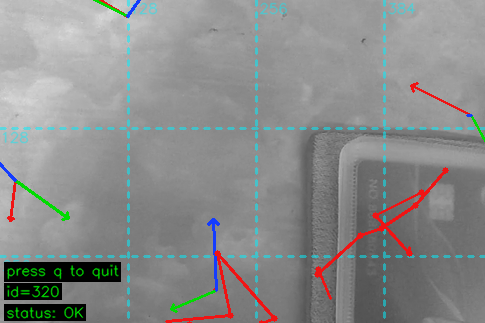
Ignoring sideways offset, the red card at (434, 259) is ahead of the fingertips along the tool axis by 18 millimeters.
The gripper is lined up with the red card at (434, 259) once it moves 59 millimeters right and 5 millimeters up.
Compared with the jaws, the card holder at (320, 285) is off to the right.
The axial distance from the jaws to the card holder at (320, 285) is 12 millimeters.
